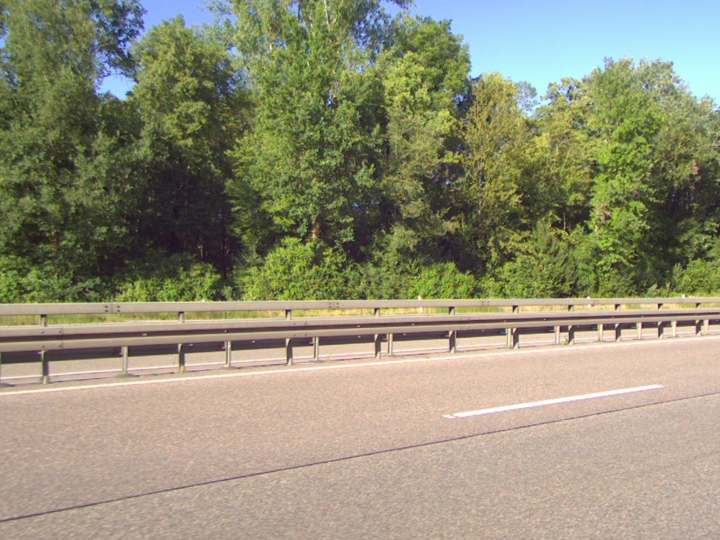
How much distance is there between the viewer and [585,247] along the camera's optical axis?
47495mm

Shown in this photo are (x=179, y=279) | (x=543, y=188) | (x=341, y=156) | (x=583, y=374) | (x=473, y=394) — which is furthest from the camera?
(x=543, y=188)

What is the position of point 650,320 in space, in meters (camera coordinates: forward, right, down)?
(21.09, 9.72, 1.63)

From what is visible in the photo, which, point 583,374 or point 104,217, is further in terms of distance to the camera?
point 104,217

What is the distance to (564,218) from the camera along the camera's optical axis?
59.0 meters

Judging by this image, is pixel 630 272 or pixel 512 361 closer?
pixel 512 361

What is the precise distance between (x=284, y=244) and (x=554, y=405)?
95.0 feet

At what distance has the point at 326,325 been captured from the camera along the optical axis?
1110 centimetres

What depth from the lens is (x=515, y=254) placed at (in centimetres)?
4274

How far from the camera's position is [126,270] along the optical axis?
113 ft

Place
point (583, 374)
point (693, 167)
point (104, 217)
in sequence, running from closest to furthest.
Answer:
point (583, 374), point (104, 217), point (693, 167)

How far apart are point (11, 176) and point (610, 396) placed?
92.0 ft

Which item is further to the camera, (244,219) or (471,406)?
(244,219)

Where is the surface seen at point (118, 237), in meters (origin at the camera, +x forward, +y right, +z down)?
(34.03, -13.52, -1.76)

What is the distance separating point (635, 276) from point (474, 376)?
155ft

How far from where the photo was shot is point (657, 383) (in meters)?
8.81

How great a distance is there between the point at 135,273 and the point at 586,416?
103 feet

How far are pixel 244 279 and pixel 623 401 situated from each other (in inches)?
1151

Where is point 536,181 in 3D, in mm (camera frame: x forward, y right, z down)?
(60772, 17004, -8237)

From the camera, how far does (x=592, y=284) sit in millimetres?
46970

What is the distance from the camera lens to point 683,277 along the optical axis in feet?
173

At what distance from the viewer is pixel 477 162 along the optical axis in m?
46.1

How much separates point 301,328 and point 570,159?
51.2 meters
